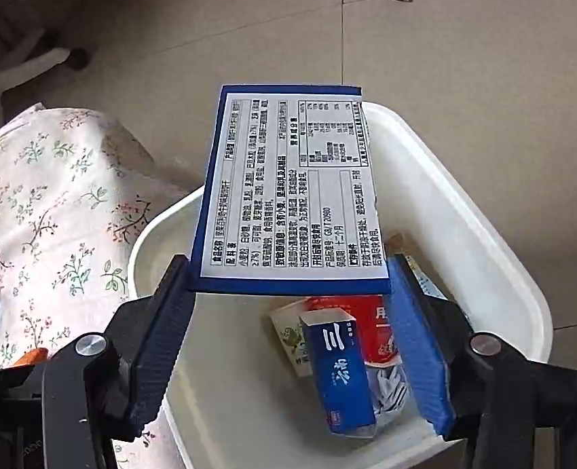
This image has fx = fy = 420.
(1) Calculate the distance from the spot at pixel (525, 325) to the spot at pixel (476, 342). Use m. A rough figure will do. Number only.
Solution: 0.15
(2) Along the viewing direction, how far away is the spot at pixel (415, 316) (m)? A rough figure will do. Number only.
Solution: 0.09
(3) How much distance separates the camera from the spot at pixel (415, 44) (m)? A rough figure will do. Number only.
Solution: 0.60
